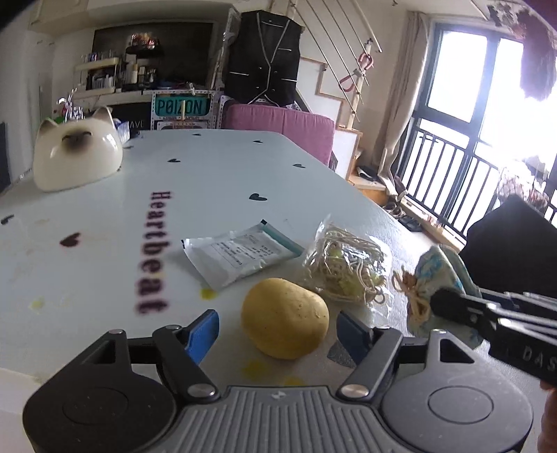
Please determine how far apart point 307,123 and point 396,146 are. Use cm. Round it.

About 132 centimetres, straight-line.

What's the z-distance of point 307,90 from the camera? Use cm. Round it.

It's roughly 154 centimetres from the lens.

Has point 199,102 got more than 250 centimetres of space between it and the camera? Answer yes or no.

no

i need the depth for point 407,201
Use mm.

2402 millimetres from the camera.

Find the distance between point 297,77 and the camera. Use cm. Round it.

It's 145 centimetres away.

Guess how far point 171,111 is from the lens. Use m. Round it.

Close to 1.34 metres.

